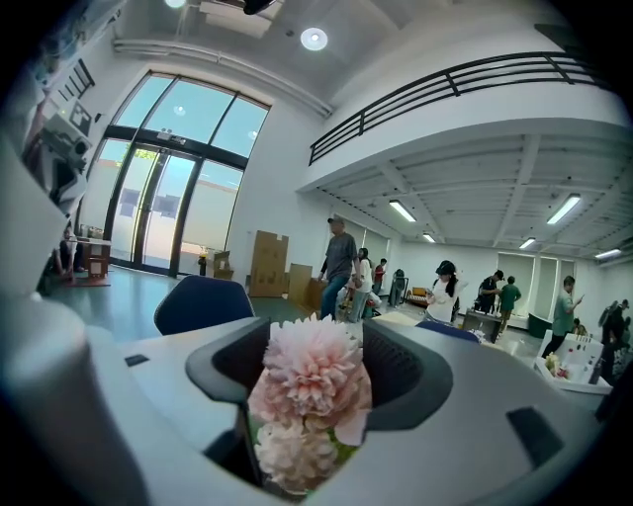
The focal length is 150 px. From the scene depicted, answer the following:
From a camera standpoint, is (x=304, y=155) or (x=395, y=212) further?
(x=395, y=212)

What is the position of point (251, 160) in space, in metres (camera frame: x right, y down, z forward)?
(-1.348, -1.888, 2.745)

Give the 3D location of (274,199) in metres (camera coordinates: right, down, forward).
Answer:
(-0.894, -1.104, 3.106)

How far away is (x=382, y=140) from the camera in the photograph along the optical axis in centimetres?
150.0

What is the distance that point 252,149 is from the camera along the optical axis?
271.8cm

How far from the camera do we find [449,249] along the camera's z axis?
14.545 ft

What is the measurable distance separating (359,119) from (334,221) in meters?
1.995

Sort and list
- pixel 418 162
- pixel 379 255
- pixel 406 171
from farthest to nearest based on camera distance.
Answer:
1. pixel 379 255
2. pixel 406 171
3. pixel 418 162

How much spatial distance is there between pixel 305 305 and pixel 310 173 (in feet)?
9.677

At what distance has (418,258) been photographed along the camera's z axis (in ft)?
17.410

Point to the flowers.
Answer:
[314,379]

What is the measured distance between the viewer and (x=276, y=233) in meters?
3.226

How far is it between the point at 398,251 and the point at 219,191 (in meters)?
6.823

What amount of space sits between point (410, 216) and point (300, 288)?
3.077 m

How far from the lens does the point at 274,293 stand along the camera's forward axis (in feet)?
9.739

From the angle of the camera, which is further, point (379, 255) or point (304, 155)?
point (379, 255)

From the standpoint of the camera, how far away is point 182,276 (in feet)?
7.807

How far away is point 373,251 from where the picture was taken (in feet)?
17.791
